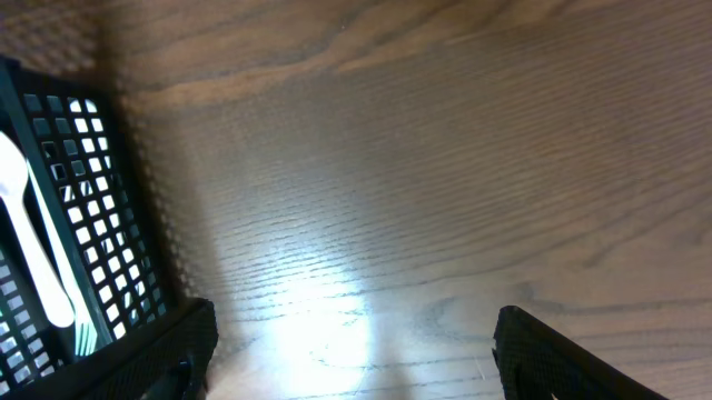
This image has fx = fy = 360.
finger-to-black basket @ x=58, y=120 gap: 20.6 centimeters
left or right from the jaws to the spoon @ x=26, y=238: left
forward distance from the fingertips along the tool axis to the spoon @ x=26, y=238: 15.2 centimeters
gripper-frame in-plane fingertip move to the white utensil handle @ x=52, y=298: left 22.9 centimeters, down 11.1 centimeters
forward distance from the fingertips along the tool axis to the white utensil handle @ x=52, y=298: 14.2 centimeters
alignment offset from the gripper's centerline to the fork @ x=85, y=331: left 21.1 centimeters, down 14.0 centimeters
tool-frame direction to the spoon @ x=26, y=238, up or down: down
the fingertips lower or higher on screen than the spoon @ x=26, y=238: lower
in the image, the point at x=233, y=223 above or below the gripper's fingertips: above
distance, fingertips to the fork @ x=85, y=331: 28.8 centimeters
